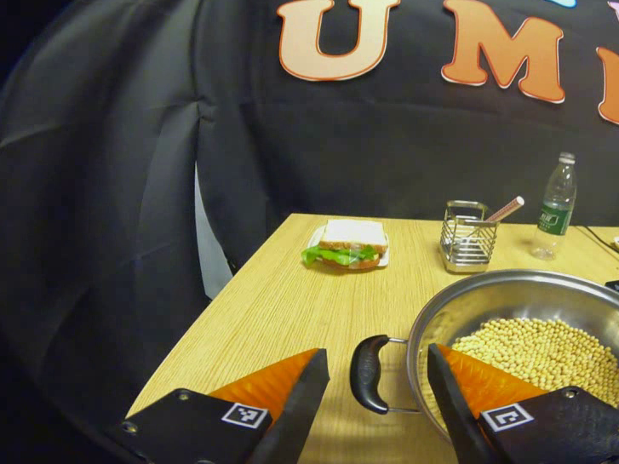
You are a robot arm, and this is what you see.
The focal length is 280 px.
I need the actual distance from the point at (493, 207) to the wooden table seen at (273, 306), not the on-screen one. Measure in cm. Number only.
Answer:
63.8
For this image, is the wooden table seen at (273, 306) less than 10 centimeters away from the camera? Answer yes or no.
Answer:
No.
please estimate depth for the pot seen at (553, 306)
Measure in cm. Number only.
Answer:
21.2
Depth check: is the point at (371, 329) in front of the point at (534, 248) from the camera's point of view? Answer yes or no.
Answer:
Yes.
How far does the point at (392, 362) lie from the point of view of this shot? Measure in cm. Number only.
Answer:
23.1
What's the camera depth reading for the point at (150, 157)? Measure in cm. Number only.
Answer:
56.8
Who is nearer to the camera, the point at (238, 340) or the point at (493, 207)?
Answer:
point at (238, 340)
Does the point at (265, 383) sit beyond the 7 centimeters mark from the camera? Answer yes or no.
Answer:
Yes.
